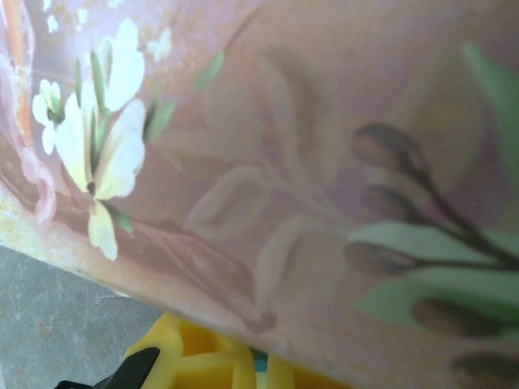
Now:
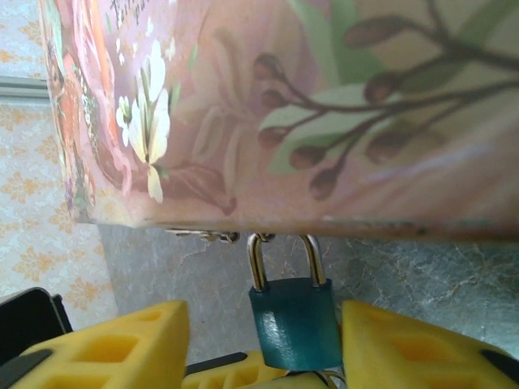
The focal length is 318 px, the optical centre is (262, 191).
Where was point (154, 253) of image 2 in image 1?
[58, 284]
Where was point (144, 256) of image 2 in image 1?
[43, 284]
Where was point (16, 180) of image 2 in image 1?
out of view
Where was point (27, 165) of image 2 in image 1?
out of view
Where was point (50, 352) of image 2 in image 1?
on the gripper
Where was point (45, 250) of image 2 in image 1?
out of view
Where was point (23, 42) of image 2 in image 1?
out of view
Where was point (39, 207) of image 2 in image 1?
out of view
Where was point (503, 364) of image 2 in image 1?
on the gripper
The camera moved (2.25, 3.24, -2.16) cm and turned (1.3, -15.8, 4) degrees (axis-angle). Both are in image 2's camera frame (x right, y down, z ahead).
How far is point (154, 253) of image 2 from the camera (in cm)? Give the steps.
Match in image 1: (58, 284)
Lens distortion: small
Without the rotation = (58, 284) rotated by (-1.3, 15.8, -4) degrees = (171, 290)
Disparity in y = 290 - 253 = 37 px
Pixels from centre = 290 - 191 = 99 px
Depth = (focal length × move down - pixels from centre × move ahead) / disparity = (318 × 3.24 - 99 × (-2.16)) / 37 = (1030.32 - (-213.84)) / 37 = 1244.16 / 37 = 33.6 cm
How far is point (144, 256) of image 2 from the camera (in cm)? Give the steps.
Match in image 1: (43, 284)
Lens distortion: small
Without the rotation = (43, 284) rotated by (-1.3, 15.8, -4) degrees = (159, 290)
Disparity in y = 290 - 256 = 34 px
Pixels from centre = 290 - 191 = 99 px
Depth = (focal length × move down - pixels from centre × move ahead) / disparity = (318 × 3.24 - 99 × (-2.16)) / 34 = (1030.32 - (-213.84)) / 34 = 1244.16 / 34 = 36.6 cm
